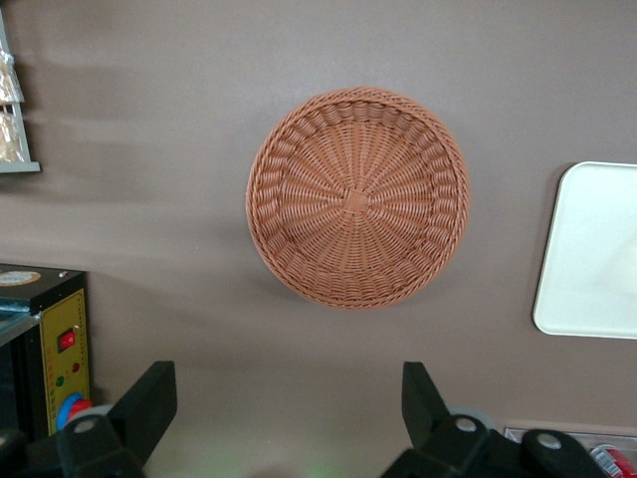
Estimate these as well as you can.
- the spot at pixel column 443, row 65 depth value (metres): 0.522
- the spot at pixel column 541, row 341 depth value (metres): 0.610
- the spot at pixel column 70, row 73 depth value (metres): 0.528
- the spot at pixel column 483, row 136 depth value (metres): 0.542
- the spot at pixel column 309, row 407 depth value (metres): 0.639
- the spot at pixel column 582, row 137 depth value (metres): 0.541
